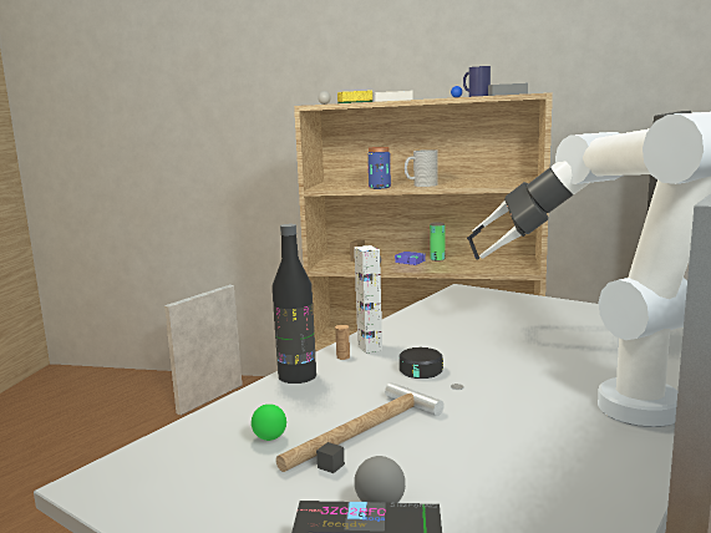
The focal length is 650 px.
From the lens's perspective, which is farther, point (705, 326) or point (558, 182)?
point (558, 182)

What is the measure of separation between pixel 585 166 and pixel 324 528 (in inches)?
33.90

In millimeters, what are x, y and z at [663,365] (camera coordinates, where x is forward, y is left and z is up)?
(1048, -481, -155)

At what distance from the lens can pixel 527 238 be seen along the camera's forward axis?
7.807 ft

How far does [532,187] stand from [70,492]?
1000 mm

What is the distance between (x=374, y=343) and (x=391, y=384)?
0.227 m

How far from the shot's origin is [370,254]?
1.340m

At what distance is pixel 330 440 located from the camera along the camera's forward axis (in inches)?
38.91

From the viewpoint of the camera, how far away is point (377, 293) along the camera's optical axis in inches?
53.75

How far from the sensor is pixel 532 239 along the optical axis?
237.7 cm

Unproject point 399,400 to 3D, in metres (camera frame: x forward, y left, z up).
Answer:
(1.103, -0.073, -0.226)

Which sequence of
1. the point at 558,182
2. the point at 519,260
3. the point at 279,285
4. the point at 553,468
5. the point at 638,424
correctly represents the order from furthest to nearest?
the point at 519,260
the point at 558,182
the point at 279,285
the point at 638,424
the point at 553,468

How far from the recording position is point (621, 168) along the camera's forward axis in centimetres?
112.6

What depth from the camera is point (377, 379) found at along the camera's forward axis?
1254 millimetres

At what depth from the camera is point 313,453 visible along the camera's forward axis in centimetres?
96.3

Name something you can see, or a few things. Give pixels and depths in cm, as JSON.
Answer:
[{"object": "can", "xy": [421, 363], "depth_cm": 124.0}, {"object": "ball", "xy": [380, 481], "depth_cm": 81.8}, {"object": "hammer", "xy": [362, 424], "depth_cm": 103.6}]

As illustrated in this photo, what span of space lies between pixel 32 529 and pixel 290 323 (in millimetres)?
1699

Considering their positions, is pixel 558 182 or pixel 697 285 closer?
pixel 697 285
